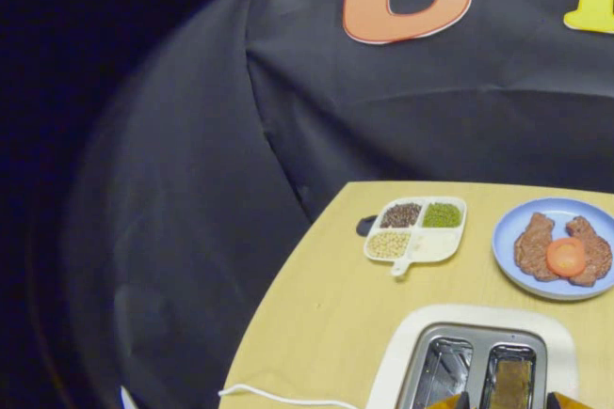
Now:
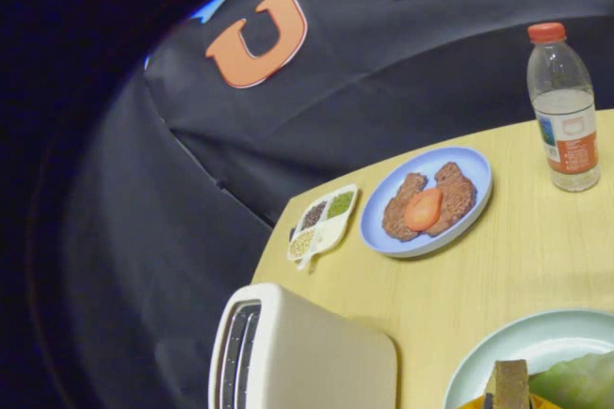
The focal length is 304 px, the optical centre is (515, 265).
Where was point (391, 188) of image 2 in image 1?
[518, 222]
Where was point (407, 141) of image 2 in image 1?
[506, 171]
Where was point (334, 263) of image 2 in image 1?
[437, 279]
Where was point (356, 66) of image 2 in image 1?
[497, 76]
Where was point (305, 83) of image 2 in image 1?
[433, 67]
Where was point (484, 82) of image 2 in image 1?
[602, 144]
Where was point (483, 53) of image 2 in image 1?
out of view
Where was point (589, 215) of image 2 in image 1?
out of view
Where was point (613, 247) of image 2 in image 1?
out of view
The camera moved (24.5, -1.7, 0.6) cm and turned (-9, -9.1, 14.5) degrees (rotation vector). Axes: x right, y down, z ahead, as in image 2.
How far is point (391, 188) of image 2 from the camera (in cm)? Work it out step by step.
Match in image 1: (518, 222)
Lens distortion: too large to triangulate
Depth by eye ~ 44.1 cm
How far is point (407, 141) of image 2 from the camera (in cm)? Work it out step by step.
Match in image 1: (506, 171)
Lens distortion: too large to triangulate
Depth by eye ~ 60.4 cm
